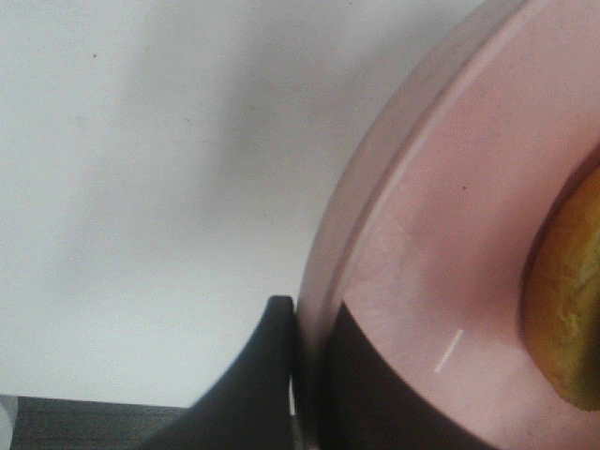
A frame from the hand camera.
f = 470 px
Could you check which is nearer to the camera, point (580,292) or point (324,385)? point (324,385)
Find the depth of the burger located at (567,310). Measure in centimeters. Digits only. 12.9
How far is the pink plate located at (441,235) from where the picture was taken? Measure in centimeters. Digits only. 11.8
What's the depth of point (235,79) in this frame? Measure in centimeters. Digits only. 18.7
What's the distance between the pink plate located at (441,235) and the burger located at (567,310)? Measure in centimeters. Digits only. 4.5
Find the depth of point (308,101). Measure in centimeters. Digits only. 20.1
Say the depth of point (435,218). Measure in centimeters. Digits only. 11.5
Depth to point (308,310), please. Measure in centimeters. Digits only. 9.7
